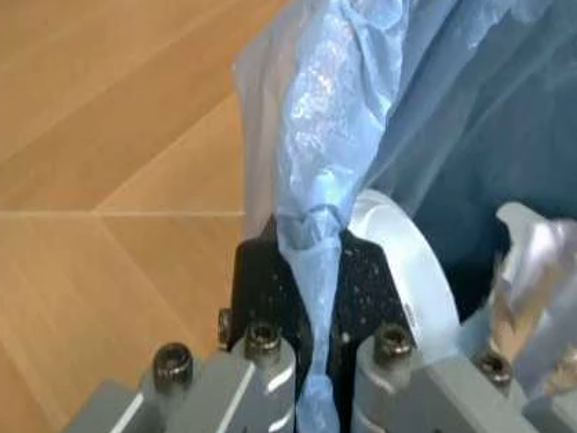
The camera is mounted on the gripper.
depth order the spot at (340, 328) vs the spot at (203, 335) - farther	spot at (203, 335)
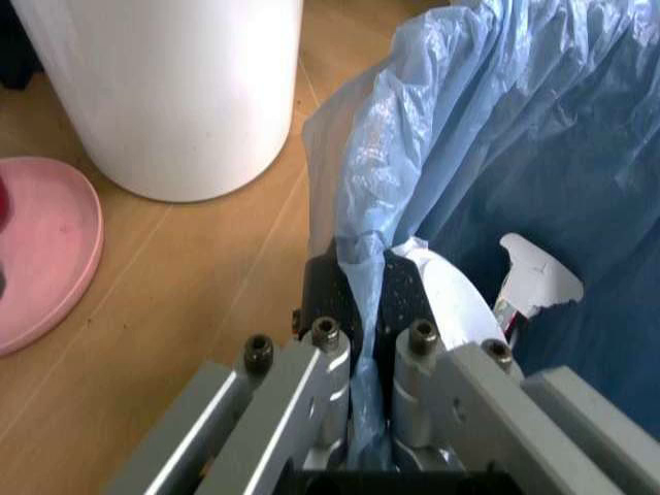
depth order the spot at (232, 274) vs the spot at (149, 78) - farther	spot at (232, 274)
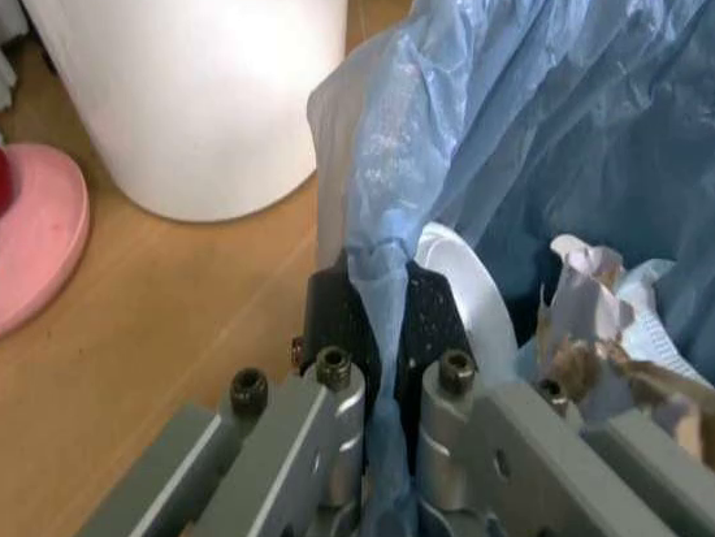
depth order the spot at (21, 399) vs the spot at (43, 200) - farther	spot at (43, 200)
